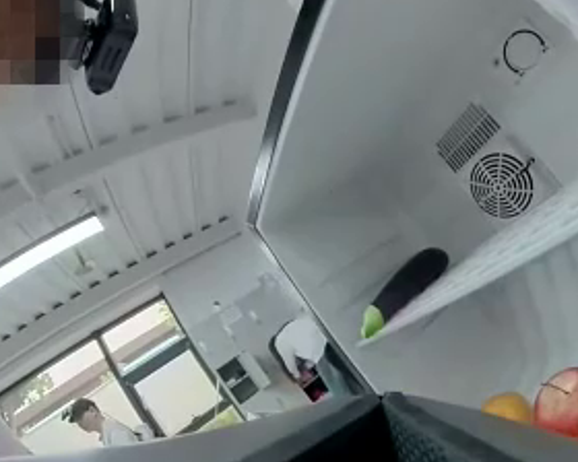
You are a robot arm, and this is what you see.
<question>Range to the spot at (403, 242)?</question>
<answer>It's about 42.4 centimeters away.</answer>
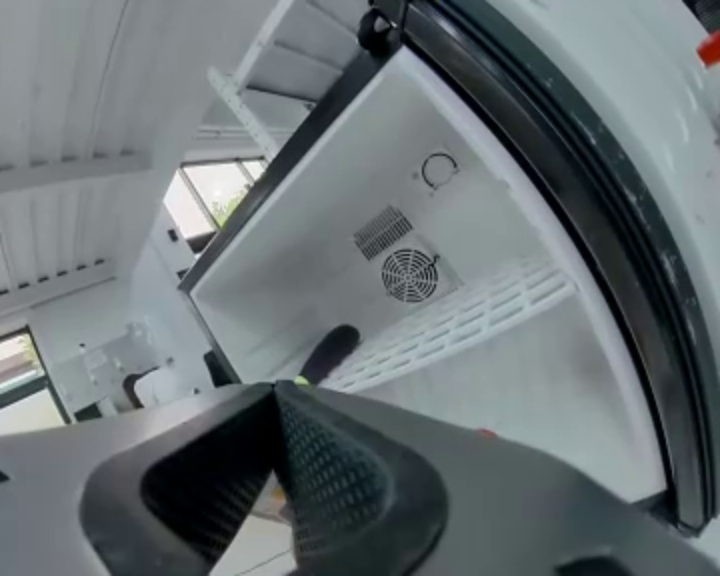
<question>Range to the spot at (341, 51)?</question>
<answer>It's about 96.5 centimeters away.</answer>
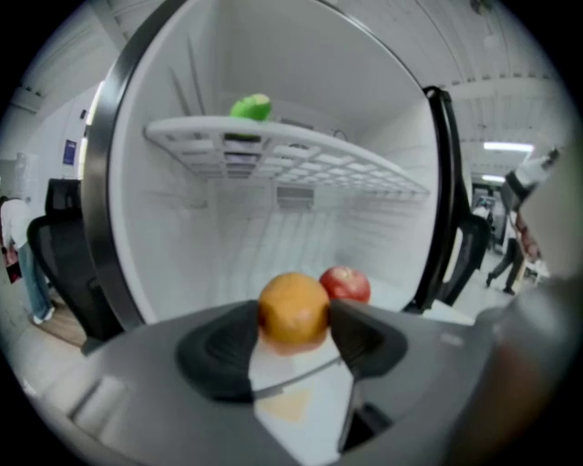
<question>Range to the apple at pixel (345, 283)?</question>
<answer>It's about 15.7 centimeters away.</answer>
